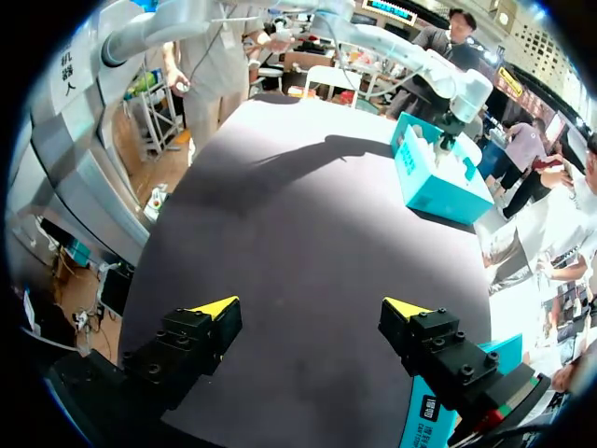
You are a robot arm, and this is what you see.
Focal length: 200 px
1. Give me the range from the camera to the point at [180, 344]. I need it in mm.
55mm
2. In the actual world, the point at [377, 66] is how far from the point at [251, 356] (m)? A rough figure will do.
3.03m
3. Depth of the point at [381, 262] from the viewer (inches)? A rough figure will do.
16in
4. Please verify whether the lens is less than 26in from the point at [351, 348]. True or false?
true
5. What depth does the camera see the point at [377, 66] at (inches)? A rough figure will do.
73in
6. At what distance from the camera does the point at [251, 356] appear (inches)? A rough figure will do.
11in
